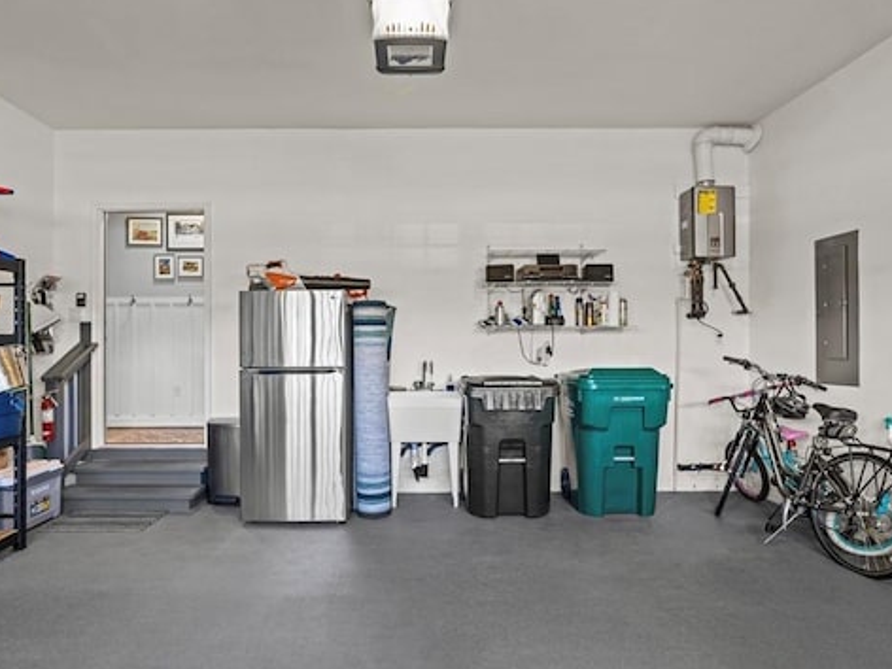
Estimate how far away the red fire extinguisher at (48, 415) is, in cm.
457.8
